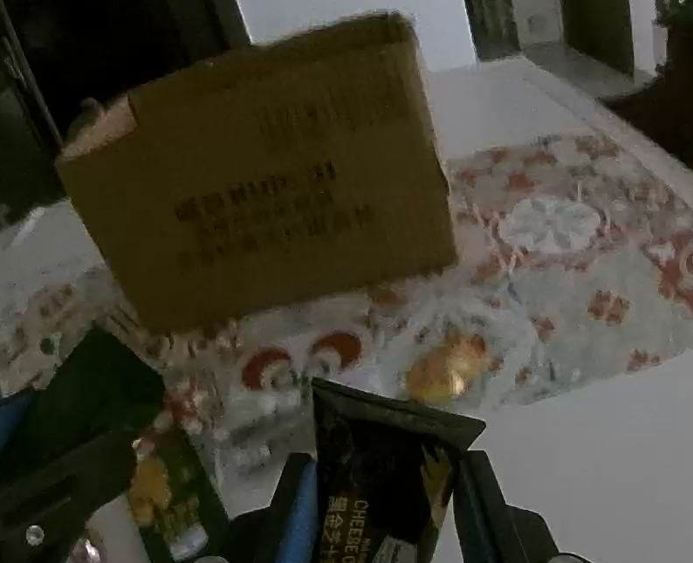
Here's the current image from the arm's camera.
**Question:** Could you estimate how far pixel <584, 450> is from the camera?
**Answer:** 22 centimetres

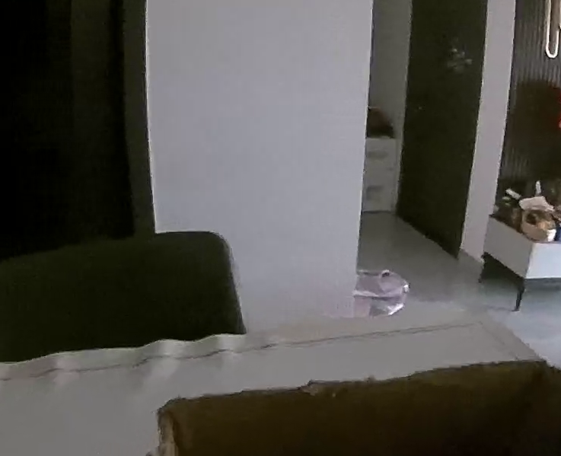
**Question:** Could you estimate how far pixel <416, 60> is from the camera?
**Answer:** 320 centimetres

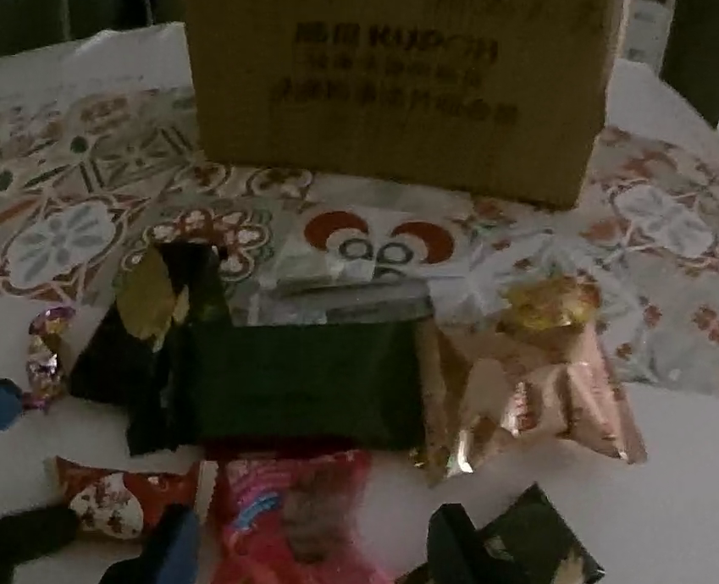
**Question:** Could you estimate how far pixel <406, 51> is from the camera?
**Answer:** 25 centimetres

